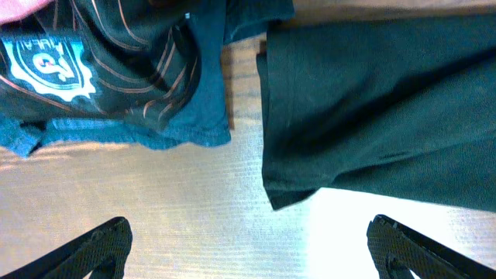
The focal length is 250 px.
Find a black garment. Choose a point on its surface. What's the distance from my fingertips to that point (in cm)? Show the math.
Where the fingertips would meet: at (247, 229), depth ≈ 9.5 cm
Black garment: at (380, 87), depth ≈ 18.0 cm
Forward = object depth - fingertip depth = 18.0 - 9.5 = 8.5 cm
Right of the fingertips ≈ 9.5 cm
Down from the fingertips ≈ -7.1 cm
Total distance = √(forward² + right² + down²) = √(8.5² + 9.5² + (-7.1)²) = 14.6 cm
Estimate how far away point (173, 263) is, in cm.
28.6
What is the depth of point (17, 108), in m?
0.161
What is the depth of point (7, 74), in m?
0.137
